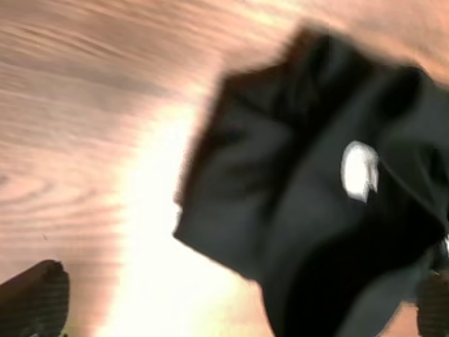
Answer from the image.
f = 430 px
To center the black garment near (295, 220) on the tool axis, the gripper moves 3.1 cm to the right and 9.1 cm down.
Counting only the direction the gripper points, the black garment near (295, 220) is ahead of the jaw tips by 14.2 cm.
